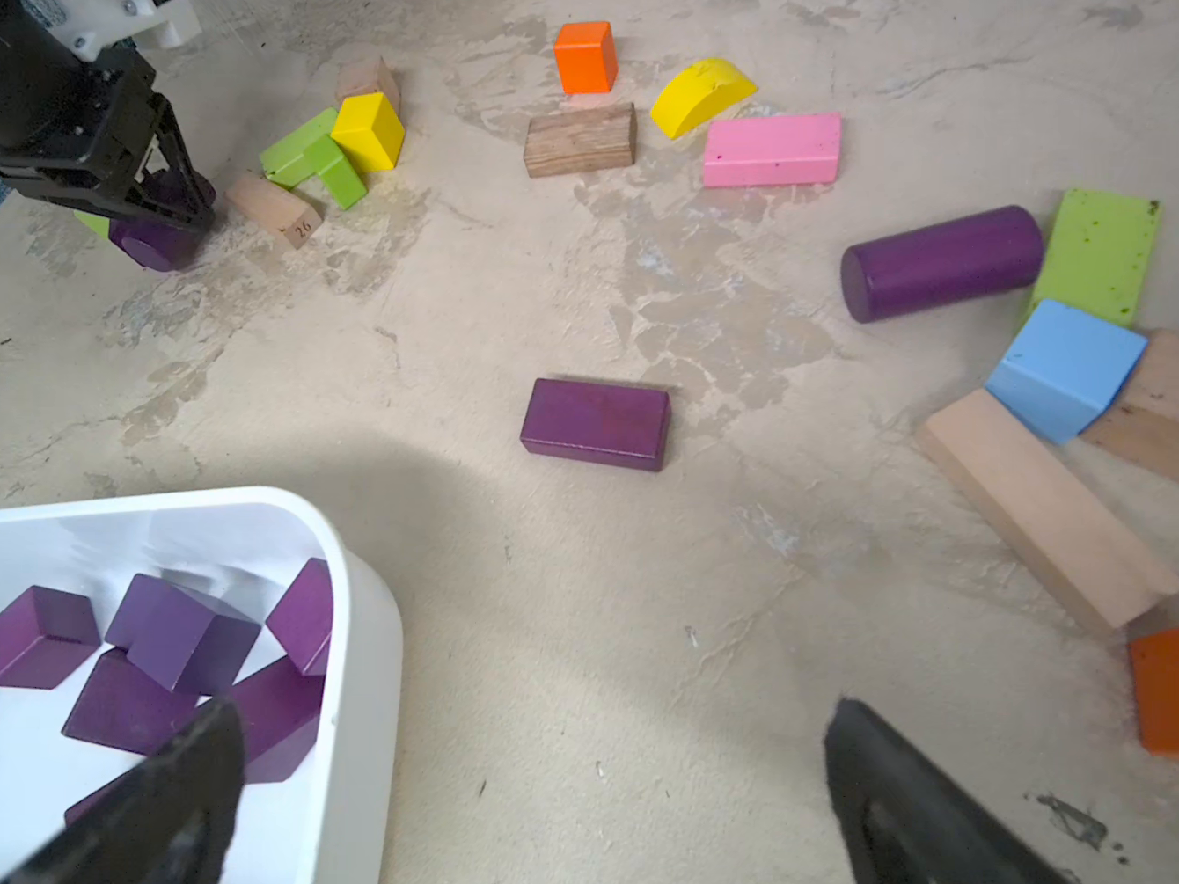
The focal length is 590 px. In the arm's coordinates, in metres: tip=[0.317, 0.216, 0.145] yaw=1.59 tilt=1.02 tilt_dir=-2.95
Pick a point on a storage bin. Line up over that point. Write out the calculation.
Storage bin: at (374, 617)
Spot straight below the gripper: (644, 770)
Error right in the picture ≈ -0.083 m
Error up in the picture ≈ 0.042 m
Picture right, in the arm's axes = (cos(yaw), sin(yaw)) = (cos(1.59), sin(1.59)) = (-0.019, 1.000)
Picture up, in the arm's axes = (-sin(yaw), cos(yaw)) = (-1.000, -0.019)
Move = error right · picture right + error up · picture up = -0.083 · (-0.019, 1.000) + 0.042 · (-1.000, -0.019) = (-0.040, -0.084) m
Target = tip + move = (0.317, 0.216) + (-0.040, -0.084) = (0.277, 0.132) m
Distance to move = √((-0.040)² + (-0.084)²) = 0.093 m
Lined up already (within 0.02 m)? 0.093 ≥ 0.02, so no
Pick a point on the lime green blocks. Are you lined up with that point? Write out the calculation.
Lime green blocks: at (310, 155)
Spot straight below the gripper: (644, 770)
Error right in the picture ≈ -0.169 m
Error up in the picture ≈ 0.300 m
Picture right, in the arm's axes = (cos(yaw), sin(yaw)) = (cos(1.59), sin(1.59)) = (-0.019, 1.000)
Picture up, in the arm's axes = (-sin(yaw), cos(yaw)) = (-1.000, -0.019)
Move = error right · picture right + error up · picture up = -0.169 · (-0.019, 1.000) + 0.300 · (-1.000, -0.019) = (-0.297, -0.175) m
Target = tip + move = (0.317, 0.216) + (-0.297, -0.175) = (0.020, 0.041) m
Distance to move = √((-0.297)² + (-0.175)²) = 0.345 m
Lined up (within 0.02 m)? 0.345 ≥ 0.02, so no
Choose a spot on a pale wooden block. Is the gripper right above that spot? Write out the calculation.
Pale wooden block: at (272, 210)
Spot straight below the gripper: (644, 770)
Error right in the picture ≈ -0.204 m
Error up in the picture ≈ 0.284 m
Picture right, in the arm's axes = (cos(yaw), sin(yaw)) = (cos(1.59), sin(1.59)) = (-0.019, 1.000)
Picture up, in the arm's axes = (-sin(yaw), cos(yaw)) = (-1.000, -0.019)
Move = error right · picture right + error up · picture up = -0.204 · (-0.019, 1.000) + 0.284 · (-1.000, -0.019) = (-0.280, -0.209) m
Target = tip + move = (0.317, 0.216) + (-0.280, -0.209) = (0.037, 0.007) m
Distance to move = √((-0.280)² + (-0.209)²) = 0.349 m
Lined up (within 0.02 m)? 0.349 ≥ 0.02, so no
